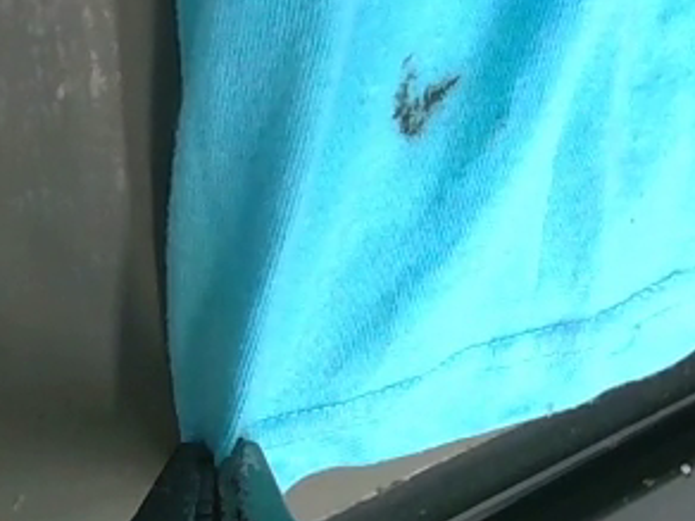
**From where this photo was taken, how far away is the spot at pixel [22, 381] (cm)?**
12.5 cm

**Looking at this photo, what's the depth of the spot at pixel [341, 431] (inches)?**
6.0 in

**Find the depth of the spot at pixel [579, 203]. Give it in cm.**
16.4 cm

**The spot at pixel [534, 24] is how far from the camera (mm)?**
141 mm

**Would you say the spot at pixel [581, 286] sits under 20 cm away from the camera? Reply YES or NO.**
YES

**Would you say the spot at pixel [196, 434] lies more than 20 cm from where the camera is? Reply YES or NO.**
NO

